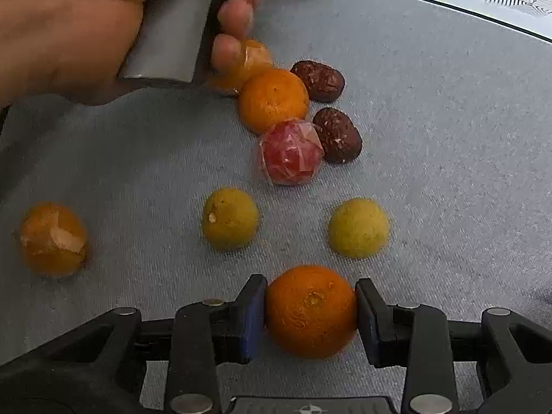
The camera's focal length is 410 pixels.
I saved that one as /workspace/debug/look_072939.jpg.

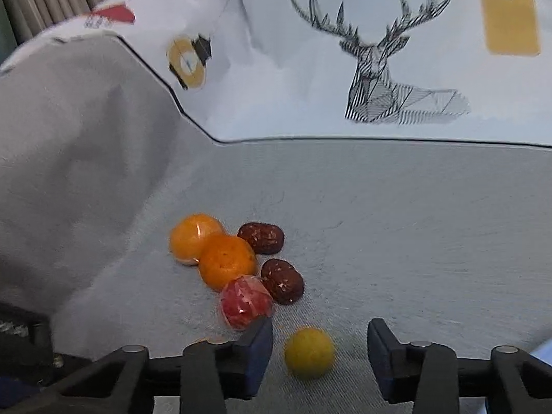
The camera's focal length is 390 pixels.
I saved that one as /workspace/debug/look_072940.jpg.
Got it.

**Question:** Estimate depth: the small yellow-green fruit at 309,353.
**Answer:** 195 mm

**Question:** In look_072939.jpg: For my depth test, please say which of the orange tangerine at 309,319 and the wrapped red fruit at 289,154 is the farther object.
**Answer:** The wrapped red fruit

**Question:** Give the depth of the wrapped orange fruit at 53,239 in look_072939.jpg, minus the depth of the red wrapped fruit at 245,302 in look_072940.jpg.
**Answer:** -53 mm

